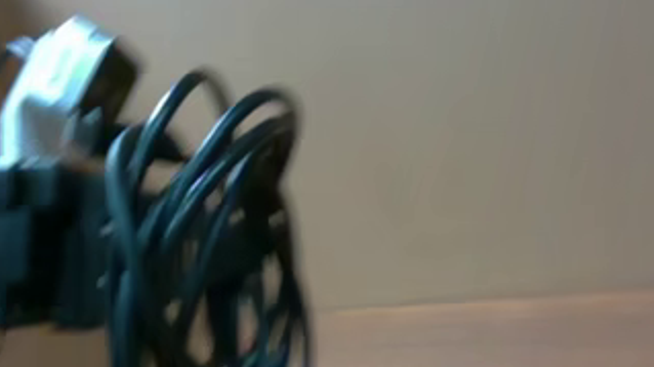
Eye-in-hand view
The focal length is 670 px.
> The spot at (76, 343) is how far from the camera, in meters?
1.012 m.
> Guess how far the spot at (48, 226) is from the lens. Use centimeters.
26.2 cm.
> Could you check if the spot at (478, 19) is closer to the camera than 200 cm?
Yes.
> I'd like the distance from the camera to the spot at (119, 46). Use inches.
11.5 in.
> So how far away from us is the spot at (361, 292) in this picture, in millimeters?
880 mm.
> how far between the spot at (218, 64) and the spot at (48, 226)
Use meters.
0.654 m.
